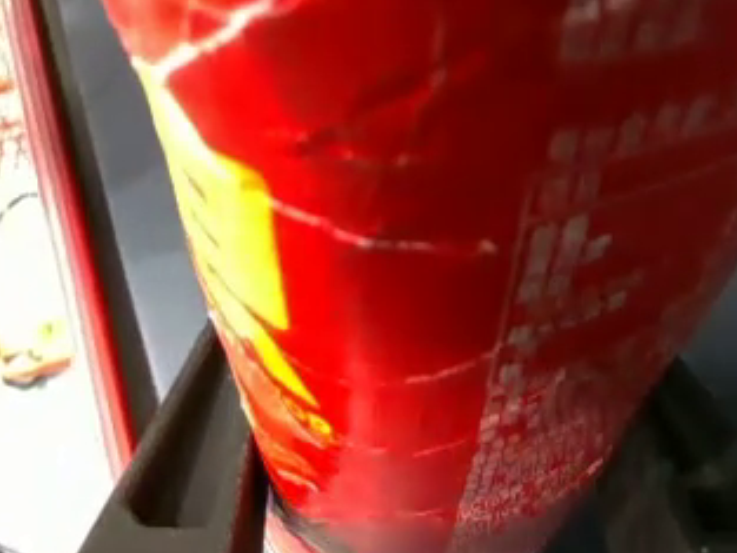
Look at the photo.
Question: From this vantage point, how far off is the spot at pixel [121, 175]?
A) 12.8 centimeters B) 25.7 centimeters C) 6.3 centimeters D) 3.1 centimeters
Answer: B

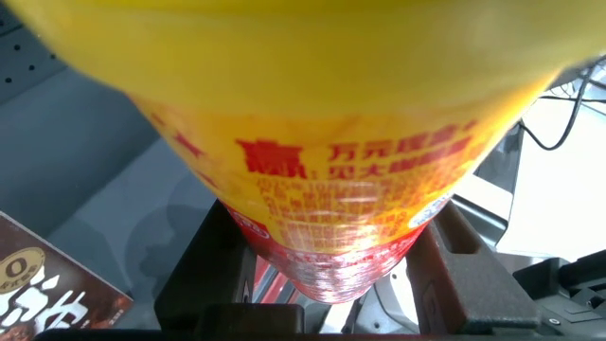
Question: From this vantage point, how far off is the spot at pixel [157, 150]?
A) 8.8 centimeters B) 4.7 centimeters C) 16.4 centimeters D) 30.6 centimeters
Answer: D

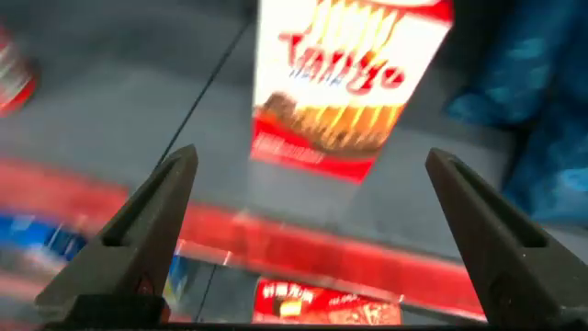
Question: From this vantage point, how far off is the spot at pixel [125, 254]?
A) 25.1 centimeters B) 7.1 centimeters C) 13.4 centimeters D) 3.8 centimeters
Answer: B

